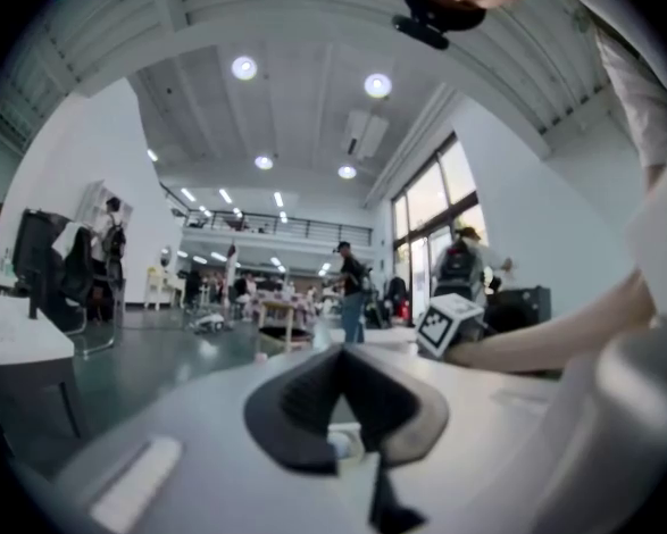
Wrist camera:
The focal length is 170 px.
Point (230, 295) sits 11.8 feet from the camera.
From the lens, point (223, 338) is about 7.1 feet away.
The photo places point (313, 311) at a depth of 5.8 feet.
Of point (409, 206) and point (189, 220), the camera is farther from point (189, 220).
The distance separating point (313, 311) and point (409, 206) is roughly 14.8 feet.
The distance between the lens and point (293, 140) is 16.5 feet.
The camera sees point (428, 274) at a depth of 12.3 feet.
